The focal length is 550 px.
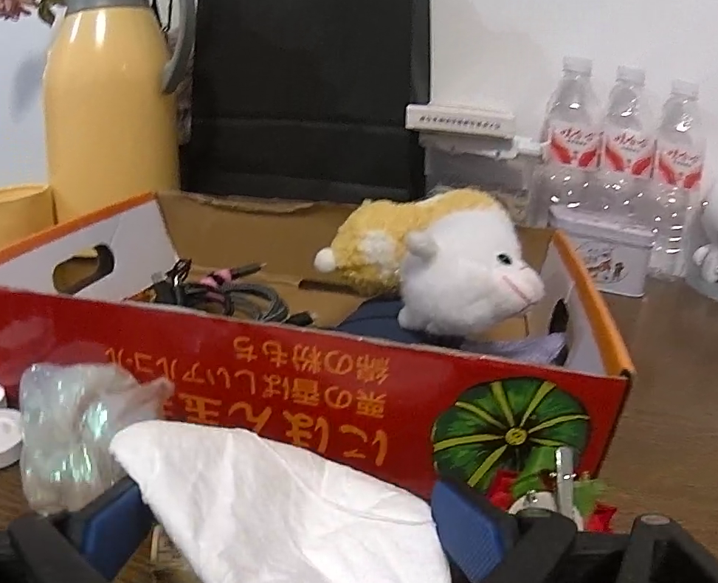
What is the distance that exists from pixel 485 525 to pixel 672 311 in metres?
0.46

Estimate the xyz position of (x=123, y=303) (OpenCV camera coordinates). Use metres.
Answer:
(-0.093, 0.004, 0.205)

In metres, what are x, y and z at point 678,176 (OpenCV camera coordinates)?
(0.344, -0.131, 0.509)

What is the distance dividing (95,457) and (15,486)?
7.2 centimetres

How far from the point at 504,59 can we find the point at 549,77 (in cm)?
5.5

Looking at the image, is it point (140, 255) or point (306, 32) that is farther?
point (306, 32)

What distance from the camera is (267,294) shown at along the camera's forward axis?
0.36 meters

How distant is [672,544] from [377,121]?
0.50 meters

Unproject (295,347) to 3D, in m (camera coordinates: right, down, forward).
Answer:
(-0.023, 0.020, 0.195)

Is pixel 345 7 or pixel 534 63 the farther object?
pixel 534 63

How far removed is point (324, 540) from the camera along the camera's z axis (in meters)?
0.11

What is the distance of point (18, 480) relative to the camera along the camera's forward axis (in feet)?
0.64

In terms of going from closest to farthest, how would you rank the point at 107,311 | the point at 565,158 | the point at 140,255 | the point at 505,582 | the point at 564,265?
the point at 505,582 < the point at 107,311 < the point at 564,265 < the point at 140,255 < the point at 565,158

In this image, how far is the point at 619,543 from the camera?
0.275ft

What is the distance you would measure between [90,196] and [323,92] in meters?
0.25

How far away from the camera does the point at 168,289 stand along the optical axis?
1.136ft

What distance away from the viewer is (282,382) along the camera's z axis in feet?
0.66

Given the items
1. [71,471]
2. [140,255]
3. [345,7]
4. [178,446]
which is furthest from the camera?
[345,7]

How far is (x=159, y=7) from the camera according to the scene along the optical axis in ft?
1.80

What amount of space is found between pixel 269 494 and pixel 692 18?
663mm

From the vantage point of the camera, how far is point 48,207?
0.46 meters

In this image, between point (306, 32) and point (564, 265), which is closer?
point (564, 265)

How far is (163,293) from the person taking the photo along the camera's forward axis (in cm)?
34.2
